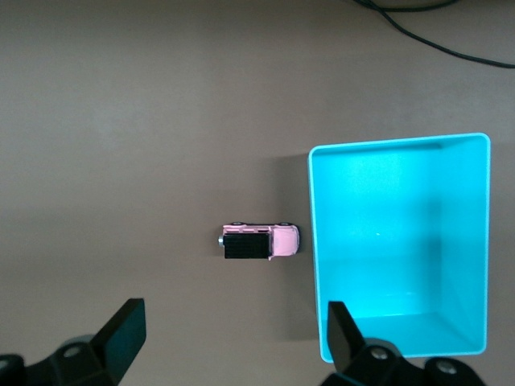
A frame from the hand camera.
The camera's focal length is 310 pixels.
Q1. Forward distance along the gripper's axis, fingertips to the pink jeep toy in cm? Just the number.
A1. 33.0

Q2. hmm, the turquoise bin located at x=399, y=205... left of my hand or right?
A2. right

Q3. What is the projected distance from the fingertips to the turquoise bin along the approach direction in cm? Just the number.
A3. 36.0

